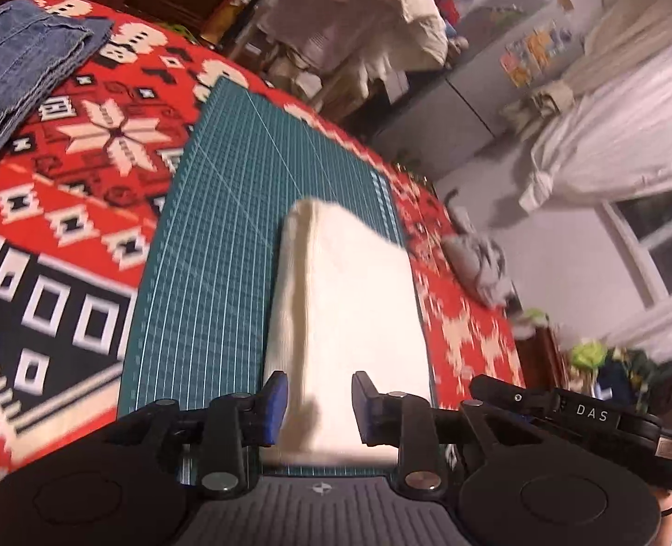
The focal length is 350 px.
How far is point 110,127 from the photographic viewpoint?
21.6cm

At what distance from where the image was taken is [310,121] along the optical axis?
44.9cm

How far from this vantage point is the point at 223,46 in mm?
1344

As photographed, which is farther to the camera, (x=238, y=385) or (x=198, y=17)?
(x=198, y=17)

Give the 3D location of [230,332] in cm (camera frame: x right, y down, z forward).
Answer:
(-6.8, 3.8, 21.2)

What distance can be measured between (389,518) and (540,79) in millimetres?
1966

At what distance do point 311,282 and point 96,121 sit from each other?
8.61 inches

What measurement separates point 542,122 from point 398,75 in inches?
30.02

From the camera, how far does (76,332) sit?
0.470 ft

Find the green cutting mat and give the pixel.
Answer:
(226, 255)

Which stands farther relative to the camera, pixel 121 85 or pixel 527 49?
pixel 527 49

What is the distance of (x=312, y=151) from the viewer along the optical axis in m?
0.402

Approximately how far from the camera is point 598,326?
1.039 meters

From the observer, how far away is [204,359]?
0.190 m

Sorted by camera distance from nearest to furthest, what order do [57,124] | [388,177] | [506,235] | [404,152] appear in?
[57,124]
[388,177]
[506,235]
[404,152]

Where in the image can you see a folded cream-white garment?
[351, 311]

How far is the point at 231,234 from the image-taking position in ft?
0.828

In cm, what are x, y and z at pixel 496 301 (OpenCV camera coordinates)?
(27.5, 4.5, 54.8)

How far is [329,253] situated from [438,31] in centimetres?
93.8
